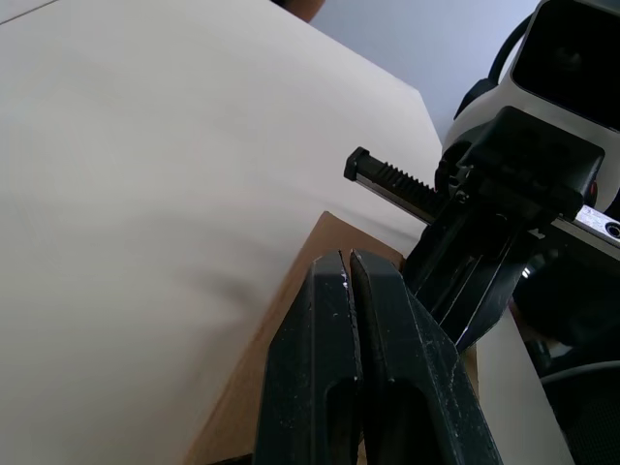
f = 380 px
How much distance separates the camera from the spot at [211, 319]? 162 mm
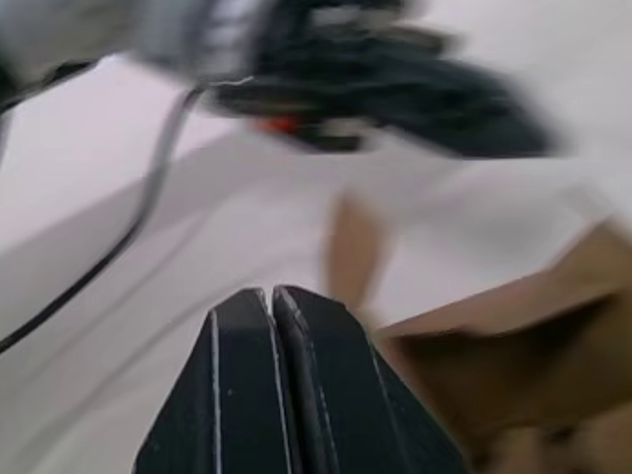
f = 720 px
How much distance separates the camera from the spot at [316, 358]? 74 mm
